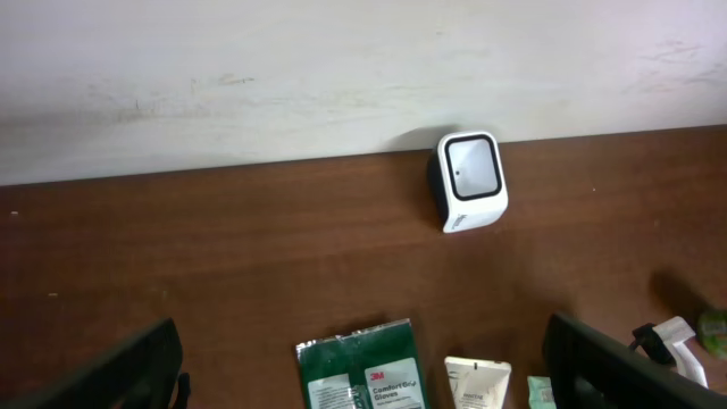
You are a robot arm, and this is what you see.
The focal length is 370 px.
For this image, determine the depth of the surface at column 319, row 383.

about 43.3 cm

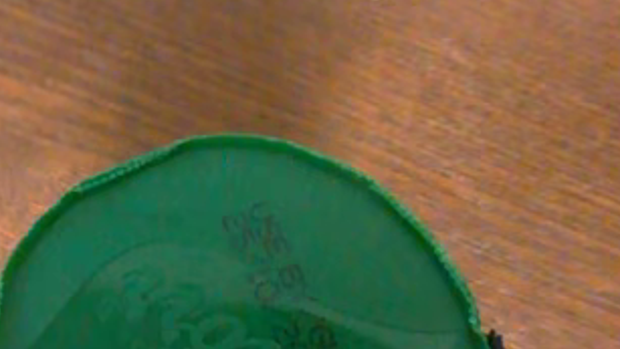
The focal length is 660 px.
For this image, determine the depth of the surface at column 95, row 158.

about 19.2 cm

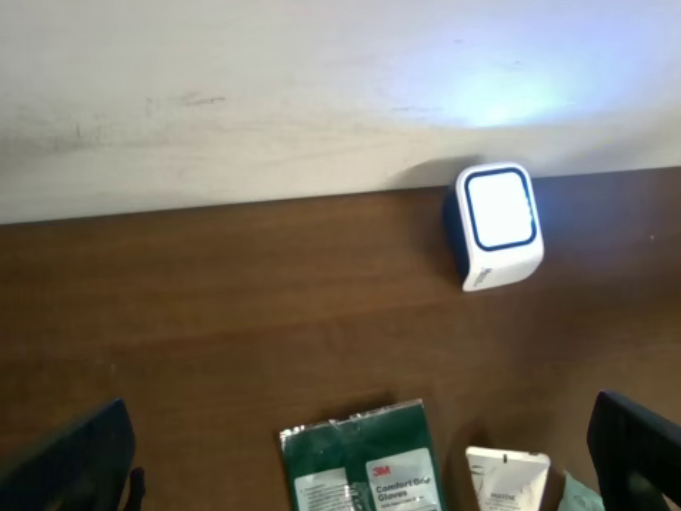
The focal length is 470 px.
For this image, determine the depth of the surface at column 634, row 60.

about 41.5 cm

